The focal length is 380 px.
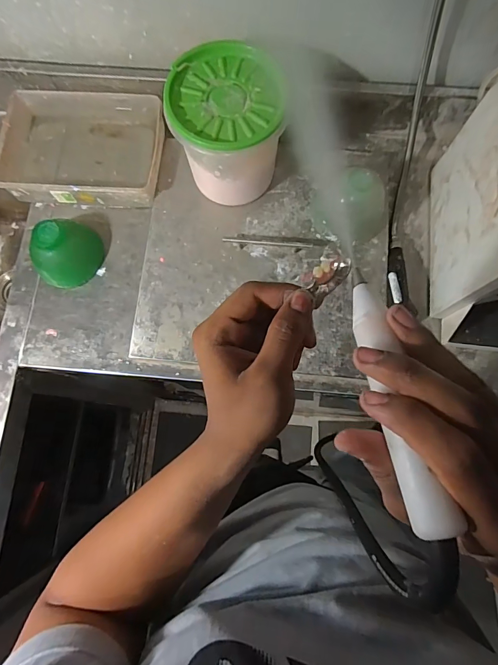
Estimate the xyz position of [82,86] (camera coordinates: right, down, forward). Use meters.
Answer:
(-0.296, -0.437, 0.675)

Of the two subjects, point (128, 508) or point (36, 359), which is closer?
point (128, 508)

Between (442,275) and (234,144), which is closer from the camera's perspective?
(234,144)

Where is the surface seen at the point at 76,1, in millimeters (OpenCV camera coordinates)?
(-261, -501, 574)

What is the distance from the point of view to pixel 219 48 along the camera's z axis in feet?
1.791

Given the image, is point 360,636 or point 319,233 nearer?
point 360,636

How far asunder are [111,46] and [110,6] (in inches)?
2.82

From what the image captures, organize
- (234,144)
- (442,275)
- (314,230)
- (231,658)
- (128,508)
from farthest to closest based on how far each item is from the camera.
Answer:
1. (314,230)
2. (442,275)
3. (234,144)
4. (128,508)
5. (231,658)

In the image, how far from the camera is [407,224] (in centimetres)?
68.5

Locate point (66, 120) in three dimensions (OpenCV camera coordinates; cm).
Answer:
(-33.9, -39.3, 70.5)

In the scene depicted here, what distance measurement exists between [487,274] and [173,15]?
59.0cm

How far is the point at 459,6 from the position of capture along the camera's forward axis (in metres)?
0.523

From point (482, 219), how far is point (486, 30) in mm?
303

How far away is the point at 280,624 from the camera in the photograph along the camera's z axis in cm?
27.7

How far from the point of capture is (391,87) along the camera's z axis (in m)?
0.644

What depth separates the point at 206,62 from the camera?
54.4 cm

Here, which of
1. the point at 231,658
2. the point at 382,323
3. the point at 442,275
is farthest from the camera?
the point at 442,275

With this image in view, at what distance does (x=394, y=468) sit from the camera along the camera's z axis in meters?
0.191

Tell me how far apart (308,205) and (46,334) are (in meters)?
0.509

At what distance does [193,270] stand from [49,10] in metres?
0.452

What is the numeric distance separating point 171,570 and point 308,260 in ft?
1.616

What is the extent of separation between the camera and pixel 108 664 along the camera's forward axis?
265mm

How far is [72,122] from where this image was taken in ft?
2.316
